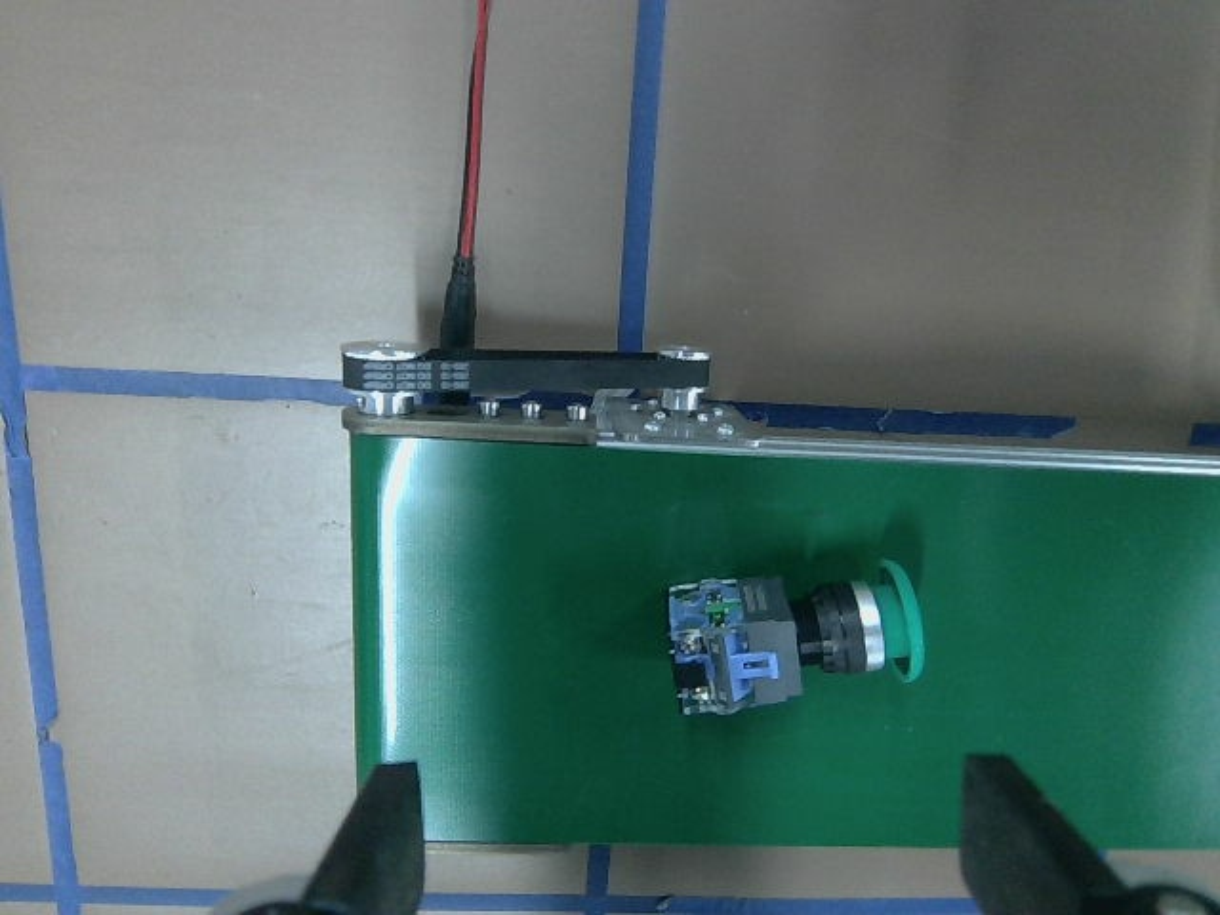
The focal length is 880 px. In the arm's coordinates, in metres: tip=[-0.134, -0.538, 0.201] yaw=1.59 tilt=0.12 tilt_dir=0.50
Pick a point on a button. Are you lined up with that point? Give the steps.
Button: at (780, 637)
Going straight down, the gripper lands at: (630, 542)
Offset right in the picture ≈ 0.045 m
Offset up in the picture ≈ -0.025 m
Picture right, in the arm's axes = (cos(yaw), sin(yaw)) = (cos(1.59), sin(1.59)) = (-0.019, 1.000)
Picture up, in the arm's axes = (-sin(yaw), cos(yaw)) = (-1.000, -0.019)
Move = offset right × picture right + offset up × picture up = 0.045 × (-0.019, 1.000) + (-0.025) × (-1.000, -0.019) = (0.024, 0.045) m
Goal = tip + move = (-0.134, -0.538) + (0.024, 0.045) = (-0.110, -0.493) m
Distance to move = √(0.024² + 0.045²) = 0.051 m
Lined up (within 0.02 m)? 0.051 ≥ 0.02, so no
